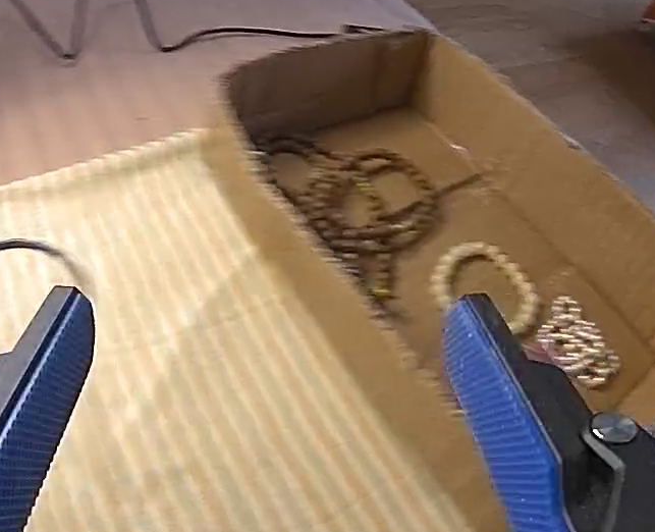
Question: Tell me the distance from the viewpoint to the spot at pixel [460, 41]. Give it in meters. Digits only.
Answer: 1.205

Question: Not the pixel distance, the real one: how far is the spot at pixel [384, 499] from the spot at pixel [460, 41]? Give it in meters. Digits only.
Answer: 1.124

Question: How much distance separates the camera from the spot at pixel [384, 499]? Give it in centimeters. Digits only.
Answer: 25.6

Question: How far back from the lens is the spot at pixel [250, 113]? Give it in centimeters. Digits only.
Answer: 33.9

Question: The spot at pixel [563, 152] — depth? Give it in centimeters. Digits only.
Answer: 34.4

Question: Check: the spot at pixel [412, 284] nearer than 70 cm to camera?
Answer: Yes.

